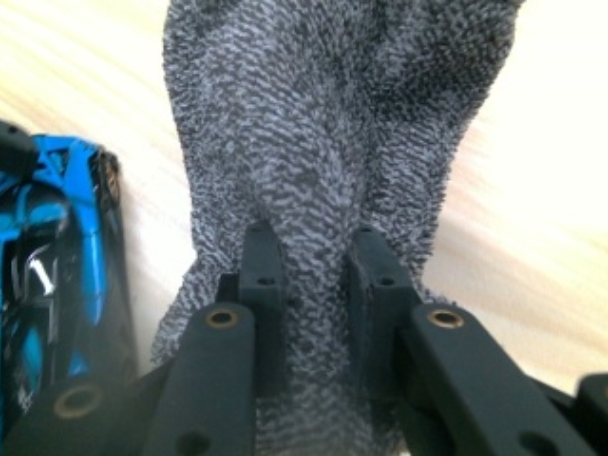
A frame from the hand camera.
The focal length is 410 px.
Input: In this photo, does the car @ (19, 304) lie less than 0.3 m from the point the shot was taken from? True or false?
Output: true
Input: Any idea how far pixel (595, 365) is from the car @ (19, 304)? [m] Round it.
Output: 0.21 m
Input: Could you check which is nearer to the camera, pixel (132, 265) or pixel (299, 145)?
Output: pixel (299, 145)
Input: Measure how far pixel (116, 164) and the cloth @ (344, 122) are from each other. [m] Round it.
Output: 0.14 m
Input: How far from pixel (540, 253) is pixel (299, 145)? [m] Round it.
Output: 0.15 m
